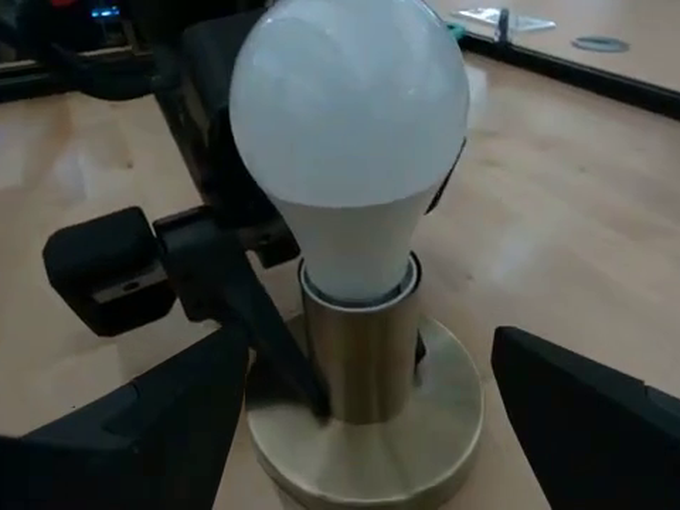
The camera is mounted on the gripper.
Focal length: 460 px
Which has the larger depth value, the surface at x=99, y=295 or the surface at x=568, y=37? The surface at x=568, y=37.
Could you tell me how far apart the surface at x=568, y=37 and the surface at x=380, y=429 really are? About 74.8 cm.
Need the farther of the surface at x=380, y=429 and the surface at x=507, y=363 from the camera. The surface at x=380, y=429.
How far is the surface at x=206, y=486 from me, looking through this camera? About 7.9 cm.
